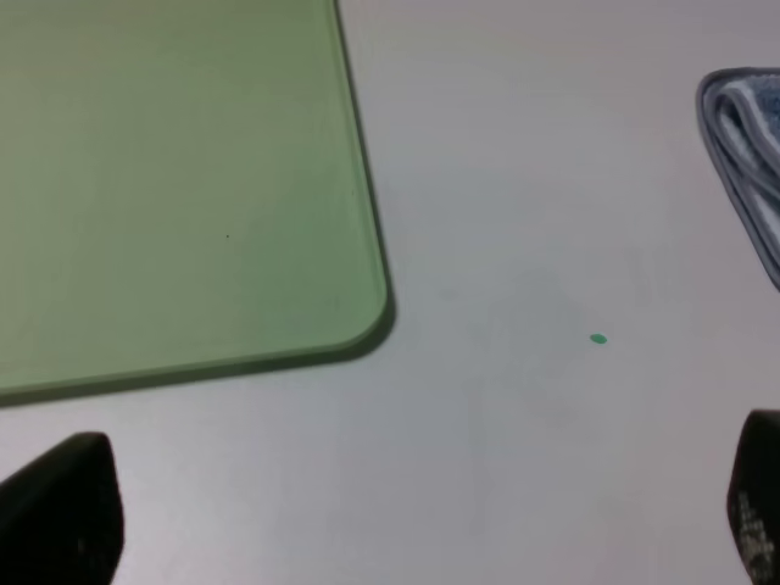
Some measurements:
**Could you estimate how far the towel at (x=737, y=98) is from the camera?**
45.9 cm.

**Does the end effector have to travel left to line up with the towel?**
No.

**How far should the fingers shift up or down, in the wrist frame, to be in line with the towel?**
Up 0.8 cm.

